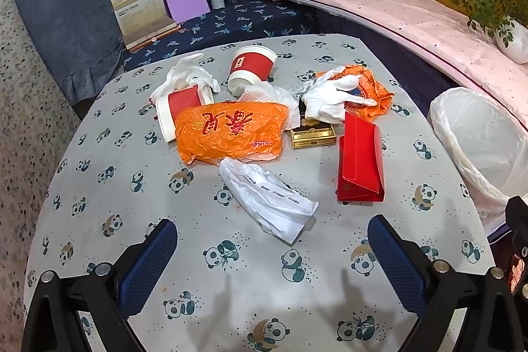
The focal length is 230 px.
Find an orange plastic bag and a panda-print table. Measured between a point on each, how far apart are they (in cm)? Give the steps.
Orange plastic bag: pixel (228, 131), depth ≈ 27.8 cm
Panda-print table: pixel (232, 283), depth ≈ 19.3 cm
Offset across the image ≈ 14.9 cm
Depth offset = 27.8 - 19.3 = 8.5 cm
Total distance = √(offset across the image² + depth offset²) = √(14.9² + 8.5²) = 17.2 cm
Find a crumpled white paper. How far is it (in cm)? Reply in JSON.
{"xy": [270, 198], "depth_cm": 22.2}
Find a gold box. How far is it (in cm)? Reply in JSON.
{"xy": [312, 135], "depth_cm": 28.3}
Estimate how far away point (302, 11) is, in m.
0.755
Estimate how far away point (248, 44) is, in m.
0.505
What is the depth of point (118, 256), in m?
0.213
